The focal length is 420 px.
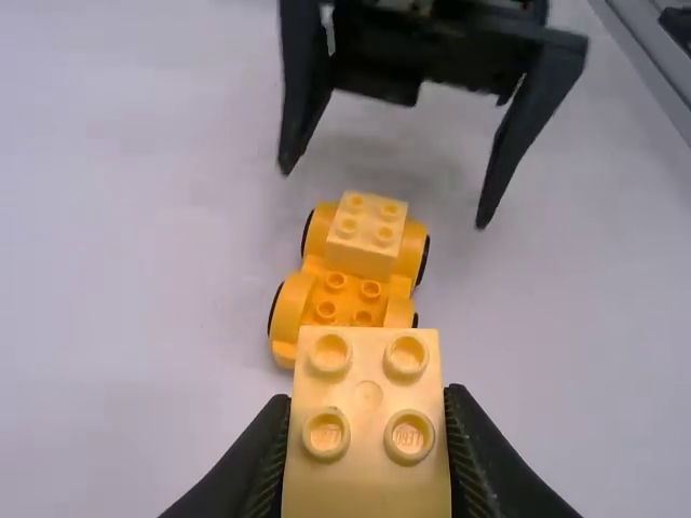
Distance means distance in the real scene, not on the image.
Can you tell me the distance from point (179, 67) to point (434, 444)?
13.86 inches

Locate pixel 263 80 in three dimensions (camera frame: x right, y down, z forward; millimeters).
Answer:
(-72, -146, 334)

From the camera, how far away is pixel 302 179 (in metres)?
0.264

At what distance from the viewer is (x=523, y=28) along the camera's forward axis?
0.177 meters

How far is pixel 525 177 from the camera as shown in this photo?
0.955ft

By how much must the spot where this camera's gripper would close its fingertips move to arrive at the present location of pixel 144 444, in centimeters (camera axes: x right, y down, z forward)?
(-8.1, 3.5, 6.4)

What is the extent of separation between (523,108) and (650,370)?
14.1 cm

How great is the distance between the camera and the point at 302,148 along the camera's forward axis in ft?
0.672

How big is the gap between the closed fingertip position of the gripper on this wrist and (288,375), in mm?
94

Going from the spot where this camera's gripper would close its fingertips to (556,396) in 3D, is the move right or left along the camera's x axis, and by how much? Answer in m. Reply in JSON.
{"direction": "right", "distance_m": 0.091}

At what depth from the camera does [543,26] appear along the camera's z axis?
17.9cm

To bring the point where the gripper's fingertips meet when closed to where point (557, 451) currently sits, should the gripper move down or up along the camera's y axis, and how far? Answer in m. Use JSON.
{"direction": "down", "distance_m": 0.044}

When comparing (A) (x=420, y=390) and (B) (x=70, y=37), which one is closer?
(A) (x=420, y=390)

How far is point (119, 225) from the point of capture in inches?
8.87

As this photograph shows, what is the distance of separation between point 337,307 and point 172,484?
0.293 ft

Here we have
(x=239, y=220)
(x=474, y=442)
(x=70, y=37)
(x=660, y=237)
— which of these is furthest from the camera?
(x=70, y=37)

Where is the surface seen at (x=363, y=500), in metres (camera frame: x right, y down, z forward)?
(0.002, 0.045, 0.079)

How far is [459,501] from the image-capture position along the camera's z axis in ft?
0.255

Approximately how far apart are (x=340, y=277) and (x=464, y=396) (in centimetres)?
10.8

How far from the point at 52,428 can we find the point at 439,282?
18.1 centimetres

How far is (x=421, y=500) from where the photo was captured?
7.9 cm

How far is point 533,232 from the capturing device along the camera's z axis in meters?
0.257

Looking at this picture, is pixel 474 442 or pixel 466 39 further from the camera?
pixel 466 39

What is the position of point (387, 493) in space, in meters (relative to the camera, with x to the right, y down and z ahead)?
(0.006, 0.044, 0.079)

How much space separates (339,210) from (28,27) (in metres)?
0.352

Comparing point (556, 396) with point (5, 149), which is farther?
point (5, 149)

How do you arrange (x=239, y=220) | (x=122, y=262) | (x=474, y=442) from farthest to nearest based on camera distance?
1. (x=239, y=220)
2. (x=122, y=262)
3. (x=474, y=442)
